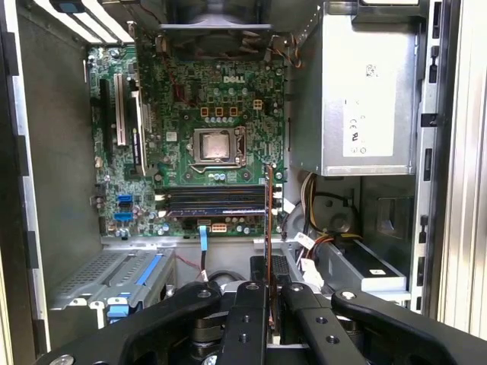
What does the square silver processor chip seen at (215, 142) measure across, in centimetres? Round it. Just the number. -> 3
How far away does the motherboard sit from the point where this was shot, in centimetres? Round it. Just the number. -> 39
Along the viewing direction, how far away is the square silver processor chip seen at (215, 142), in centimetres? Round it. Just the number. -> 38
